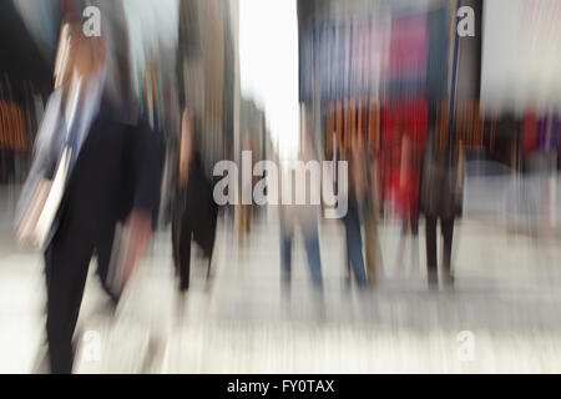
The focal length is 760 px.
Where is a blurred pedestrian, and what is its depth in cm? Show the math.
Pixel: (87, 182)
Edges: (70, 372), (102, 33)
Span in pixels = √((102 - 70)² + (372 - 33)²) = 341 px
Actual span ≈ 156.8 cm
Distance from the camera = focal length × actual span / span in pixels = 760 × 156.8 / 341 = 349.5 cm
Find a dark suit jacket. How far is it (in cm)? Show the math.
Pixel: (112, 176)
Edges: (77, 237), (145, 120)
Span in pixels = √((145 - 77)² + (237 - 120)²) = 135 px
Actual span ≈ 62.5 cm
Distance from the camera = focal length × actual span / span in pixels = 760 × 62.5 / 135 = 351.9 cm
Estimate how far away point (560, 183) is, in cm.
358.5
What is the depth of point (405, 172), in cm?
357.9
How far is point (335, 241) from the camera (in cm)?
358.1
